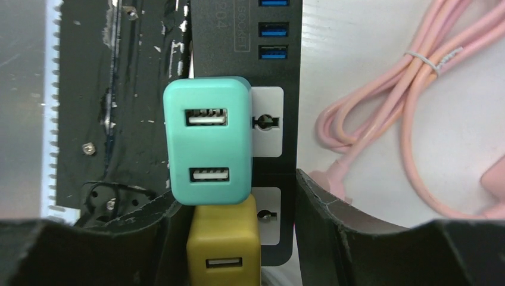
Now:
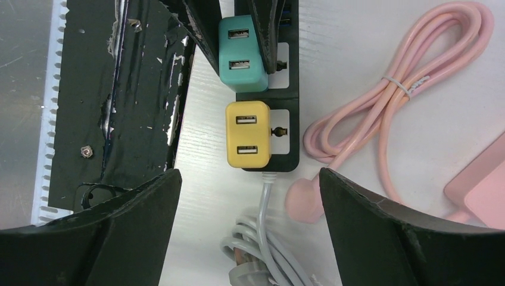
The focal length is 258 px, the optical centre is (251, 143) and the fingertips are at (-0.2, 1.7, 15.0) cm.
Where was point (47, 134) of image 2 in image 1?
[50, 133]
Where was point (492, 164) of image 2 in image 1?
out of view
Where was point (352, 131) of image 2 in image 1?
[370, 117]
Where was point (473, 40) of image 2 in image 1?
out of view
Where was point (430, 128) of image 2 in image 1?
[463, 109]
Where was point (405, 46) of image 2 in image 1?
[432, 15]
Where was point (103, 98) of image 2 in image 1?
[102, 92]
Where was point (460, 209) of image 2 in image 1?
[500, 202]
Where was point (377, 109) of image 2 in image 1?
[399, 90]
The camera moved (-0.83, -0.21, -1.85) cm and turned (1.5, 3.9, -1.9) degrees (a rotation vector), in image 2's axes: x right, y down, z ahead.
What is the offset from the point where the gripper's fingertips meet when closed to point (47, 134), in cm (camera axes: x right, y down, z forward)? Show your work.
Same point in image 1: (50, 133)
Lens distortion: small
Without the rotation = (50, 133) rotated by (-1.5, -3.9, 1.9) degrees = (21, 132)
Parallax in x = 21 - 47 = -26 px
Pixels from centre = 21 - 251 = -230 px
Depth = (focal length * move right - pixels from centre * move ahead) / parallax = (258 * (-0.83) - (-230) * (-1.85)) / (-26) = (-214.14 - 425.5) / (-26) = -639.64 / (-26) = 24.6 cm
Right of the camera ~ -19.7 cm
Down from the camera ~ -0.9 cm
From the fingertips = (right, down, depth) - fingertips = (-19.7, -0.9, 24.6) - (-0.2, 1.7, 15.0) = (-19.5, -2.6, 9.6) cm
Between the fingers? no
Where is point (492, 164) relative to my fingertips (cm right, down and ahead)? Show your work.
Same point in image 1: out of view, so can't triangulate
Depth ~ 20.5 cm
Right of the camera ~ 19.3 cm
Down from the camera ~ 1.7 cm
From the fingertips = (right, down, depth) - fingertips = (19.3, 1.7, 20.5) - (-0.2, 1.7, 15.0) = (19.5, 0.0, 5.5) cm
Between the fingers? no
